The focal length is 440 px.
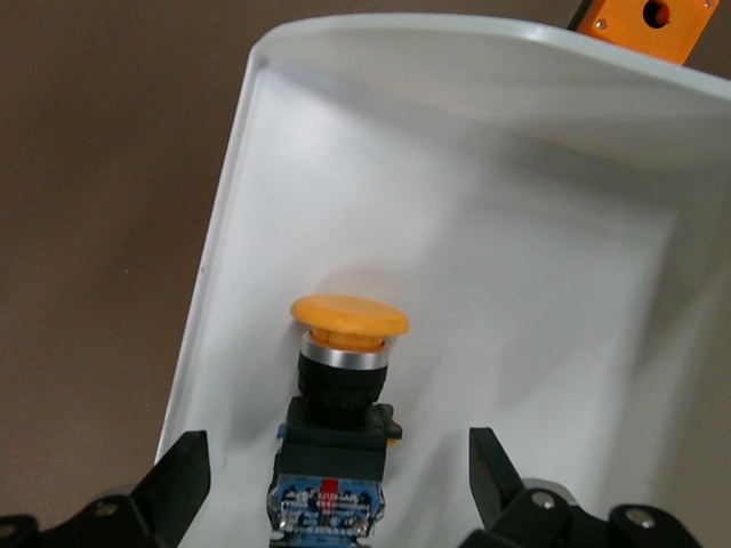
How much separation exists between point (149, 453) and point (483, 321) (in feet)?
1.087

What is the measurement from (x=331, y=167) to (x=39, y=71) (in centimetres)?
32.8

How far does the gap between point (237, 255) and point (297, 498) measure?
0.082 metres

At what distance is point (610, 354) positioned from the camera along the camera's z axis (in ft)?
0.567

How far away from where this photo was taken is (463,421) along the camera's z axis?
168mm

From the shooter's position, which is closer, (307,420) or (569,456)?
(307,420)

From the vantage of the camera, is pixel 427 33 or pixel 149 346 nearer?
pixel 427 33

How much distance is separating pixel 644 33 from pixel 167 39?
36.9 centimetres

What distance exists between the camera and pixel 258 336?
159 mm

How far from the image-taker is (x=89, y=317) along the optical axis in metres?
0.357

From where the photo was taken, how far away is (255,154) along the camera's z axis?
0.510 ft

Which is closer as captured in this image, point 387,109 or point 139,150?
point 387,109

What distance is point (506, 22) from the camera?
108 millimetres

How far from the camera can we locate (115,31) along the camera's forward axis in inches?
13.64

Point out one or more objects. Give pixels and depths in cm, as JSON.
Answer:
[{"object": "button", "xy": [343, 365], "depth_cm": 13.2}]

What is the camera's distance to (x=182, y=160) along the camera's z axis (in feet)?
1.172

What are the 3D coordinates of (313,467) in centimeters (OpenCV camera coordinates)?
(-1.7, 5.8, 13.4)

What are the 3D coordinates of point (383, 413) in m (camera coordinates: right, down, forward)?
(0.005, 0.047, 0.150)
